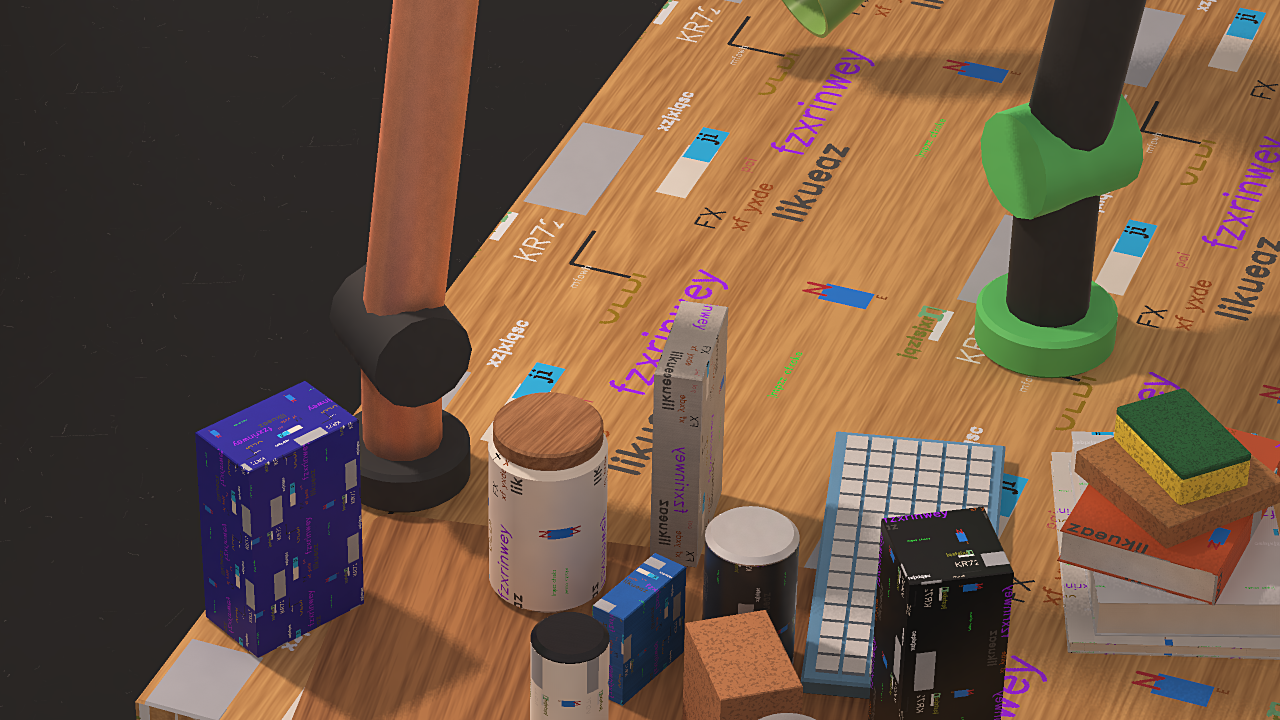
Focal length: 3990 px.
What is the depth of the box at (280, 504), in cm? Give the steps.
Actual size ~ 18.2 cm
Edge pixels: (274, 395), (289, 641)
Size in pixels = sqrt((289 - 274)**2 + (641 - 395)**2) = 246 px
Distance from the camera = focal length * actual size / size in pixels = 3990 * 18.2 / 246 = 295.2 cm
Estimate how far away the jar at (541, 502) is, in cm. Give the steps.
Actual size ~ 8.4 cm
Edge pixels: (489, 502), (606, 502)
Size in pixels = 606 - 489 = 117 px
Distance from the camera = focal length * actual size / size in pixels = 3990 * 8.4 / 117 = 286.5 cm
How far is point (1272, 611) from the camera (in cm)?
286.5
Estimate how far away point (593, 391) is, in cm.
312.7
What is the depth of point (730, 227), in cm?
332.1
